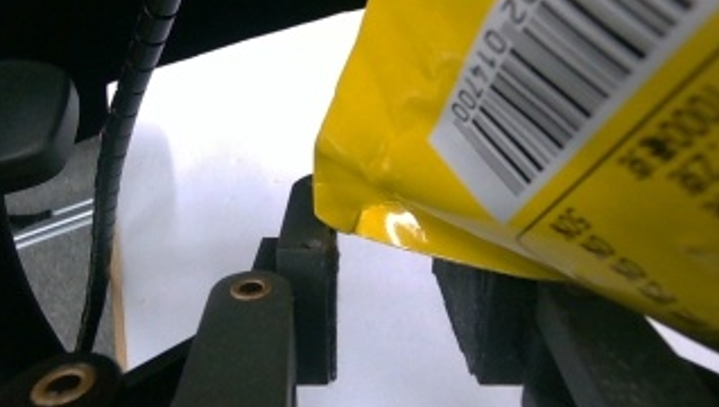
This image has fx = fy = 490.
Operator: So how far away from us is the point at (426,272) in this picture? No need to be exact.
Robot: approximately 225 mm
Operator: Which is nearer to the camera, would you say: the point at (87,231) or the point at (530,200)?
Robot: the point at (530,200)
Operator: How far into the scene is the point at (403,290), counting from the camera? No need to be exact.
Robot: approximately 220 mm
